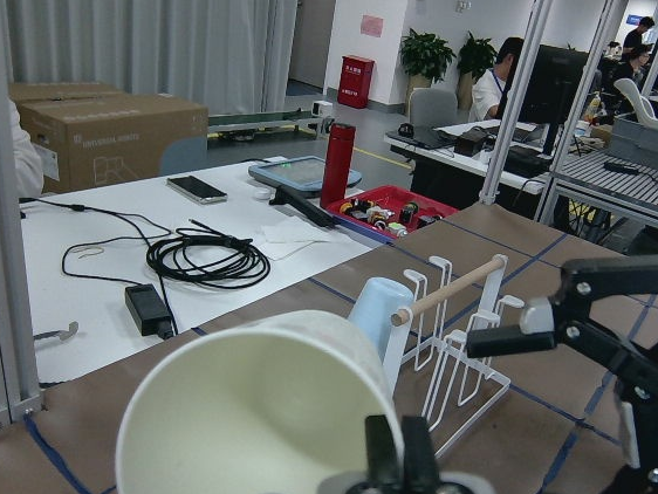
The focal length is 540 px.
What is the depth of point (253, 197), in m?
1.412
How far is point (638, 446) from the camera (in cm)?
22.0
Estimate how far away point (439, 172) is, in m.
2.182
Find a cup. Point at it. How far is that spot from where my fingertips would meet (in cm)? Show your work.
Where the fingertips would meet: at (404, 449), depth ≈ 16.0 cm
Cup: at (254, 411), depth ≈ 21.0 cm
Forward = object depth - fingertip depth = 21.0 - 16.0 = 5.0 cm
Right of the fingertips ≈ -5.4 cm
Down from the fingertips ≈ 0.3 cm
Total distance = √(forward² + right² + down²) = √(5.0² + (-5.4)² + 0.3²) = 7.4 cm
